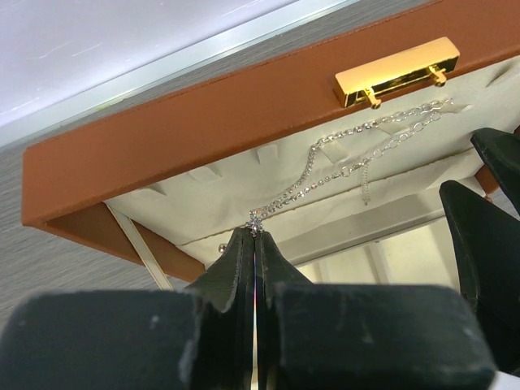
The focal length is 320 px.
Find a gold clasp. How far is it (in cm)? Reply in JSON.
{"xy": [360, 84], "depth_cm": 8.4}
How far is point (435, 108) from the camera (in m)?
0.133
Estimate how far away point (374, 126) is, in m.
0.132
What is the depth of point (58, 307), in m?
0.033
